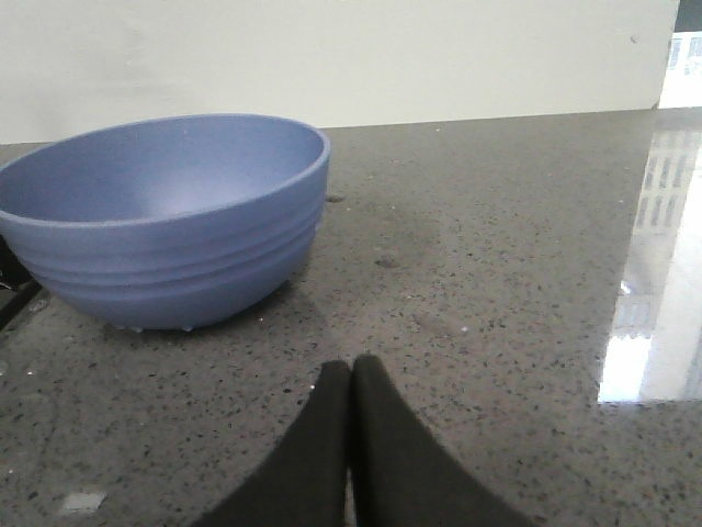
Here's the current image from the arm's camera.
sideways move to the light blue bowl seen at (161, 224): 66 millimeters to the left
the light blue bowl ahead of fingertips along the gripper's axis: 79 millimeters
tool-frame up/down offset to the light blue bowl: 15 millimeters up
